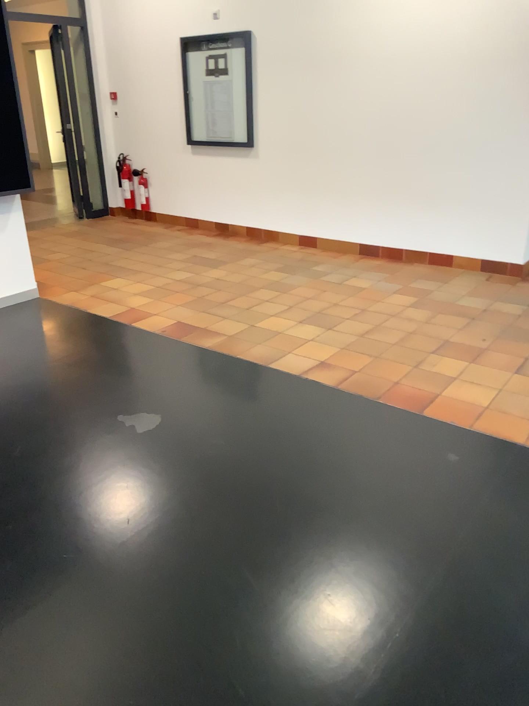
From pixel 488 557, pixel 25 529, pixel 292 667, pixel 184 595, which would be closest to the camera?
pixel 292 667

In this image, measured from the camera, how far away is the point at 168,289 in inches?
194

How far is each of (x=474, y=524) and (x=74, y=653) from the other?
145 cm

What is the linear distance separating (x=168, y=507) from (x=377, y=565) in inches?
33.0

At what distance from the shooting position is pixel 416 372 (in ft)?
11.2

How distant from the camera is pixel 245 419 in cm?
296

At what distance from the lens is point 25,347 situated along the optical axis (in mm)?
3840

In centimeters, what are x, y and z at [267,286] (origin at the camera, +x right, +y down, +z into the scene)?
(3, -50, 498)

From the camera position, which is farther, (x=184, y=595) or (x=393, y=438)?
(x=393, y=438)

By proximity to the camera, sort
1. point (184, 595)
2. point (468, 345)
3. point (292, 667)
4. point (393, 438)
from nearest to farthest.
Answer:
point (292, 667) < point (184, 595) < point (393, 438) < point (468, 345)

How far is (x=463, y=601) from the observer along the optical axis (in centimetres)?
187

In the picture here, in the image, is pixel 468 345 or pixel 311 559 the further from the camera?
pixel 468 345

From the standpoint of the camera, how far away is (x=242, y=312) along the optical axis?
4430 mm

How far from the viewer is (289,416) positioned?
2984 mm

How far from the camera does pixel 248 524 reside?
2221mm

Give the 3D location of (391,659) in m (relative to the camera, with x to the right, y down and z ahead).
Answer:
(0.37, 0.90, 1.68)

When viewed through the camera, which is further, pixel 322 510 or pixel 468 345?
pixel 468 345

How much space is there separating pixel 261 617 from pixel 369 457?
100cm

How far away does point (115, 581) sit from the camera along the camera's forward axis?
77.2 inches

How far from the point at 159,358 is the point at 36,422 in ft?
3.03

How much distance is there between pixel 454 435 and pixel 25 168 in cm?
350

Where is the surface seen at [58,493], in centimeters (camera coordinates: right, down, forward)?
(-85, 61, 241)

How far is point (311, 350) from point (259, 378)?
0.51m
